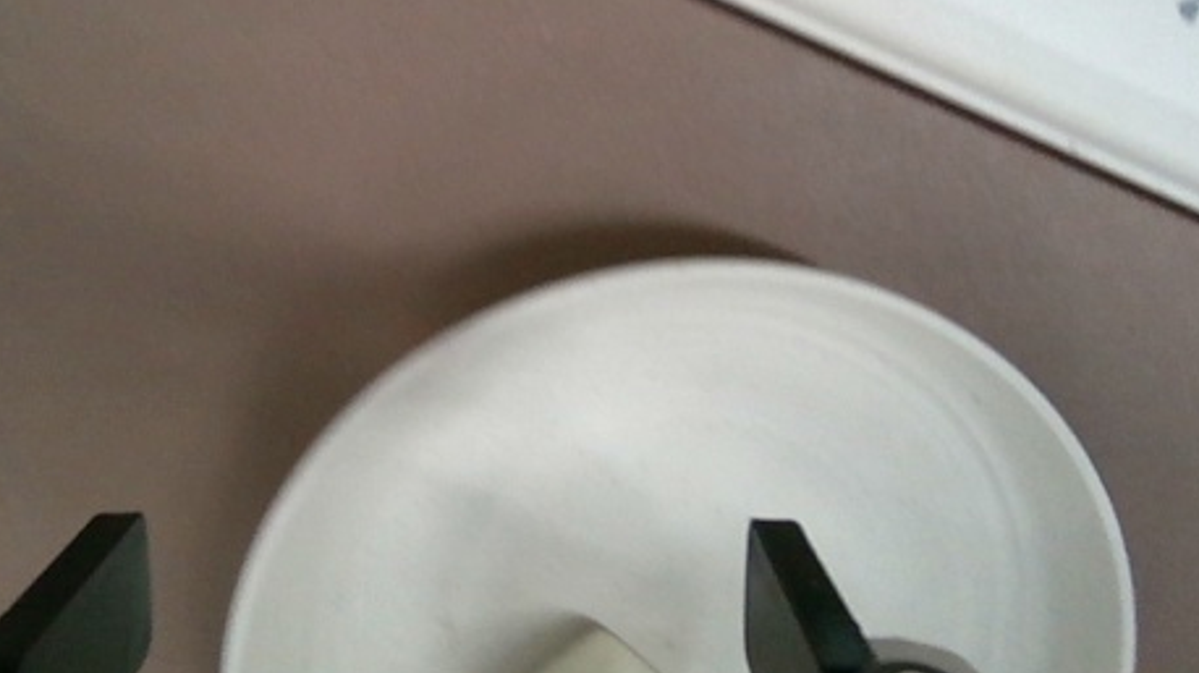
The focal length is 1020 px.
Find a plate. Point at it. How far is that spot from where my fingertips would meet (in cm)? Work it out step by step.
Where the fingertips would meet: pixel (447, 578), depth ≈ 16.4 cm
Plate: pixel (558, 472), depth ≈ 22.8 cm
Forward = object depth − fingertip depth = 22.8 − 16.4 = 6.4 cm
Right of the fingertips ≈ 2.1 cm
Down from the fingertips ≈ 0.0 cm
Distance = √(forward² + right² + down²) = √(6.4² + 2.1² + 0.0²) = 6.7 cm
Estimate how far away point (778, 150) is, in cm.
22.0
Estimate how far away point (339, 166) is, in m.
0.215
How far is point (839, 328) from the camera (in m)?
0.211
